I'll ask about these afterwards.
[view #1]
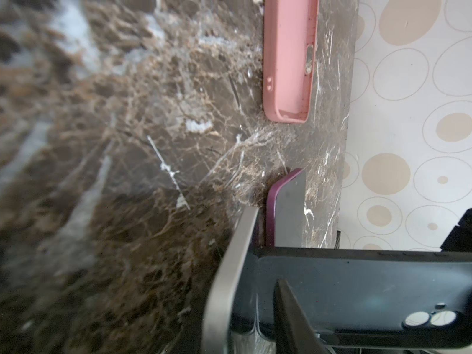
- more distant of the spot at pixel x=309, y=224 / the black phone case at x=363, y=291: The spot at pixel x=309, y=224.
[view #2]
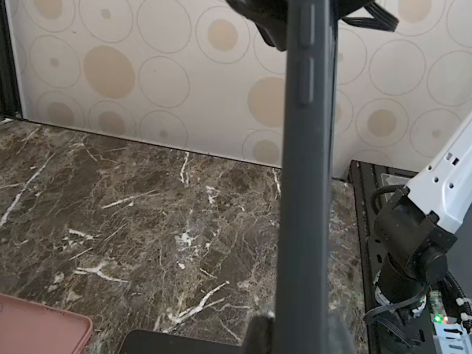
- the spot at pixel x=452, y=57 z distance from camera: 64.0 centimetres.
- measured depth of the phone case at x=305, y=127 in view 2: 8.1 centimetres.
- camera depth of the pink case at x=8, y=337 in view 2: 48.3 centimetres.
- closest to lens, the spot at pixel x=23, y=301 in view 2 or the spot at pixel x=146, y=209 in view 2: The spot at pixel x=23, y=301 in view 2.
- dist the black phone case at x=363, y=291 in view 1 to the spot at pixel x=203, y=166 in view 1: 12.9 centimetres.
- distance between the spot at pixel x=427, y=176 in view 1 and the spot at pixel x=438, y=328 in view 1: 46.0 centimetres.
